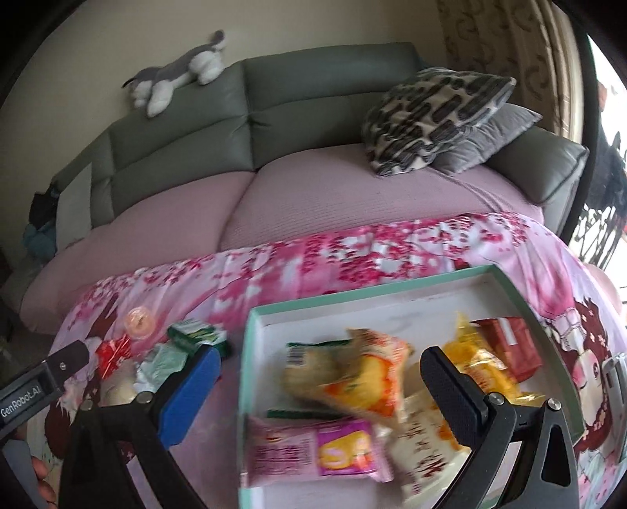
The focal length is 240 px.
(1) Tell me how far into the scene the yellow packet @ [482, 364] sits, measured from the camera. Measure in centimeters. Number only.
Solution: 13.6
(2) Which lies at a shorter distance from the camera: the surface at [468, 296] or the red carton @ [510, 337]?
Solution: red carton @ [510, 337]
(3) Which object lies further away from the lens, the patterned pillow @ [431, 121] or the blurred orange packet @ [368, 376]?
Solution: patterned pillow
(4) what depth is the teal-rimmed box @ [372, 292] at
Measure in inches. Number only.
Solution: 9.8
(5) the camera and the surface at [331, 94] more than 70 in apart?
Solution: No
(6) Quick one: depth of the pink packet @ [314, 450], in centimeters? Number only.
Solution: 13.1
